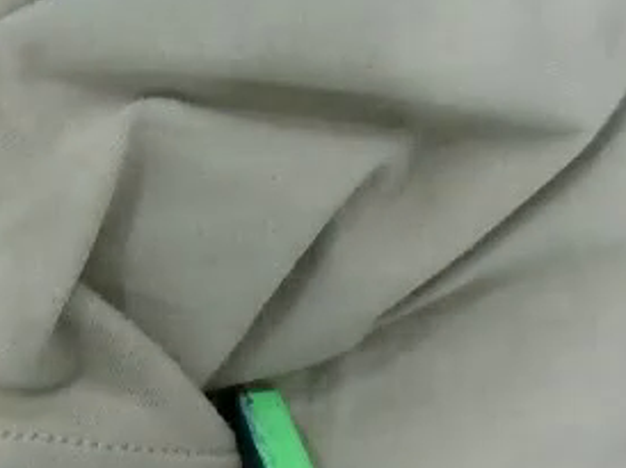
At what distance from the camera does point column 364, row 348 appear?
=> 151 millimetres
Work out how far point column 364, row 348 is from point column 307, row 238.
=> 32 millimetres
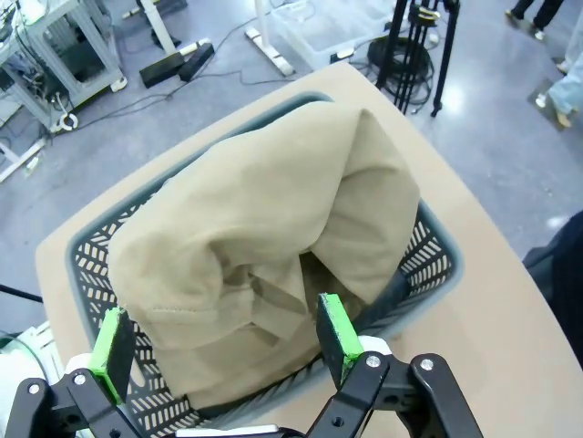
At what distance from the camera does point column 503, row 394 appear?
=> 283 millimetres
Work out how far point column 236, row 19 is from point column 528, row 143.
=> 1661 millimetres
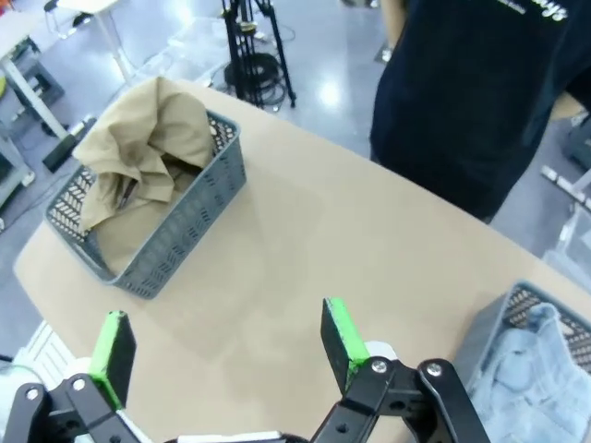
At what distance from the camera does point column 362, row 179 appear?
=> 529 millimetres
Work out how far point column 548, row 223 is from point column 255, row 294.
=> 1447 millimetres
